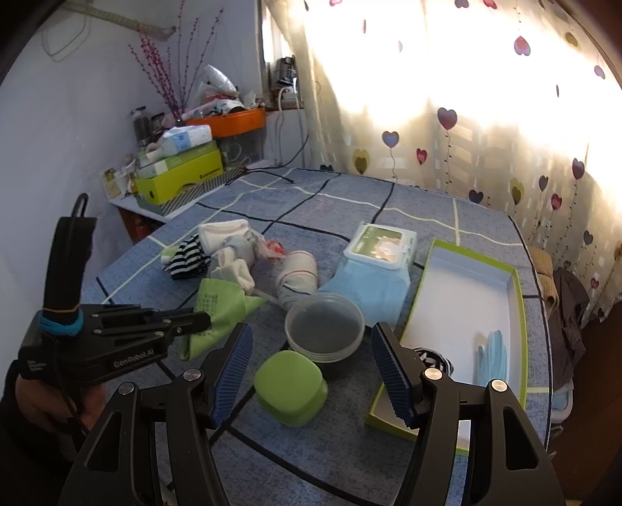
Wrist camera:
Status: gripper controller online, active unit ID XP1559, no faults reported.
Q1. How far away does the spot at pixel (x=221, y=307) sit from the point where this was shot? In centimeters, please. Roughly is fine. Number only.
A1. 22

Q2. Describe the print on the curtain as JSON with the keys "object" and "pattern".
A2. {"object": "curtain", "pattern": "hearts"}

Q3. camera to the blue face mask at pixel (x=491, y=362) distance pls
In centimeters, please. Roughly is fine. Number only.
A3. 17

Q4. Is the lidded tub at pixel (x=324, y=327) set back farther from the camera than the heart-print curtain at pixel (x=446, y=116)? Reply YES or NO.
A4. NO

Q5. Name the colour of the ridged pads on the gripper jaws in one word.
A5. Blue

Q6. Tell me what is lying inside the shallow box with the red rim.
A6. The rim is green; a black coiled cable and a light blue item are inside.

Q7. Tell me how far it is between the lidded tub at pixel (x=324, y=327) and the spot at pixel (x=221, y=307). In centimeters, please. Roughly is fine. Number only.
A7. 10

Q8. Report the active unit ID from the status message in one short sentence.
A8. The active unit ID is XP1559.

